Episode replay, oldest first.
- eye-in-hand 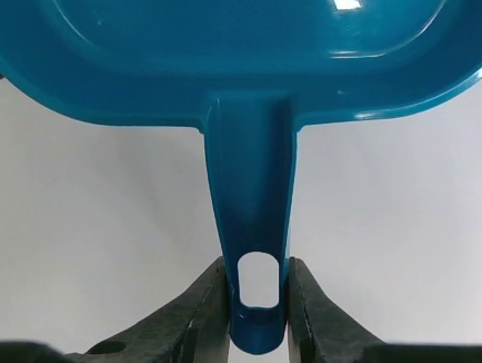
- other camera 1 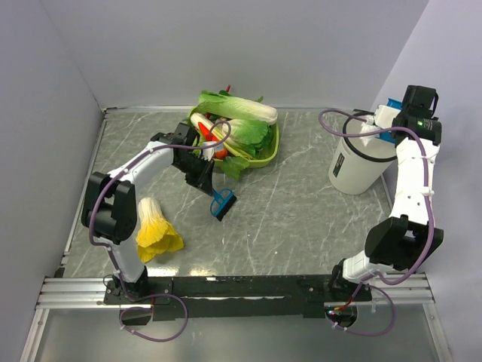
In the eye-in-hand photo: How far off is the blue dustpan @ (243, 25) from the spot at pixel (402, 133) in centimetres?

10.4

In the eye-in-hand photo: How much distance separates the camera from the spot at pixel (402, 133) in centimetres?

18.5

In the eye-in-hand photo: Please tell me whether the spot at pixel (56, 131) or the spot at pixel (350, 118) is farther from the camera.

spot at pixel (56, 131)

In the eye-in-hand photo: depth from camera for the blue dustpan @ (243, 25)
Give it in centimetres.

10.9

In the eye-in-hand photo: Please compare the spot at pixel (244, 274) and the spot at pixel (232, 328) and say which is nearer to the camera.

spot at pixel (232, 328)

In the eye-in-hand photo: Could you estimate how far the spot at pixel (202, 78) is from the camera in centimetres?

11.1

